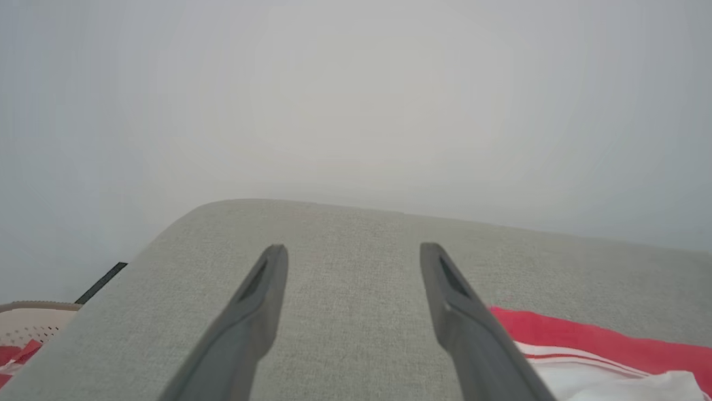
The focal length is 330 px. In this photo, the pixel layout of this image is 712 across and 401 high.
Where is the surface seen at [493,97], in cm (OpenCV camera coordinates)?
(22.2, -16.6, 53.4)

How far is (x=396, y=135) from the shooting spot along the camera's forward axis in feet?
1.907

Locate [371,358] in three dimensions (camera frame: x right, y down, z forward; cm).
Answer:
(1.2, 12.6, 26.7)

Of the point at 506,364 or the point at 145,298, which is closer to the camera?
the point at 506,364

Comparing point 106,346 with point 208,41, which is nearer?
point 106,346

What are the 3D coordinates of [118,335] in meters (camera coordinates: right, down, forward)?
(-0.207, 0.118, 0.286)

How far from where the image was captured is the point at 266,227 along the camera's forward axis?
16.98 inches

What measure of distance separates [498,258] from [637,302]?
0.434 ft

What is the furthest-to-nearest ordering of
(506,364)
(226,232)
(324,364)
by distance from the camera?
(226,232) → (324,364) → (506,364)

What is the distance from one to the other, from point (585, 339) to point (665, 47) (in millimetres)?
477

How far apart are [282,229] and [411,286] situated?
0.182 meters

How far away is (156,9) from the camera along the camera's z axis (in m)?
0.520

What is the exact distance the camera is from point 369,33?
1.667 feet

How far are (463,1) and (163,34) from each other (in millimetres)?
477

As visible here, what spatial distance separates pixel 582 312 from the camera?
0.301m

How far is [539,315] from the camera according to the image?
11.77 inches

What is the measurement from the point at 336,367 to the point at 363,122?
41.4cm

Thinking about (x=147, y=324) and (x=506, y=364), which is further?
(x=147, y=324)

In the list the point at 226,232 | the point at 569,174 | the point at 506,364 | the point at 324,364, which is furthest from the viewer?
the point at 569,174

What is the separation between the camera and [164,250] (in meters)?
0.397

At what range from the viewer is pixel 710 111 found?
502 millimetres

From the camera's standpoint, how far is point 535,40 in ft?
1.599

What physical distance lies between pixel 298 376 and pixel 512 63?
1.690 feet
